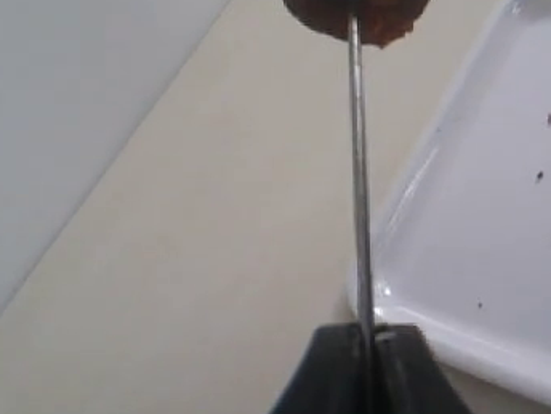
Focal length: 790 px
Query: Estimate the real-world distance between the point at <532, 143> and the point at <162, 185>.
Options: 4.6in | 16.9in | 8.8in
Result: 8.8in
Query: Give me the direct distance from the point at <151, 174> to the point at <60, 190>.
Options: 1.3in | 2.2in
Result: 2.2in
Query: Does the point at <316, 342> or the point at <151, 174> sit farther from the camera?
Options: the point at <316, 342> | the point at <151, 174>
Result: the point at <151, 174>
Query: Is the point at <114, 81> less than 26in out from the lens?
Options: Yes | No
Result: Yes
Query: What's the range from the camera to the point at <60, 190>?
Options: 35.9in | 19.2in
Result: 19.2in
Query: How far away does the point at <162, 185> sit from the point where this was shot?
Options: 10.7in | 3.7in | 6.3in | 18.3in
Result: 18.3in
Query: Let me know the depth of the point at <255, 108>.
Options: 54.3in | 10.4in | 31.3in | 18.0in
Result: 18.0in
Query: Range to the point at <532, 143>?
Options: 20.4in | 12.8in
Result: 12.8in
